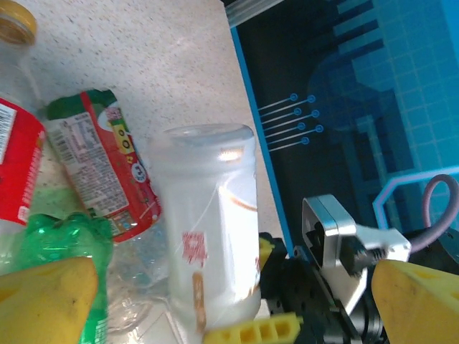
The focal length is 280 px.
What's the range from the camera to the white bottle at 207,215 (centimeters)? About 16.3 centimeters
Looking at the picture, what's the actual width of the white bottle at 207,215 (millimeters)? About 59 millimeters
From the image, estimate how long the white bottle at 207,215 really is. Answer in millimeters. About 132 millimeters
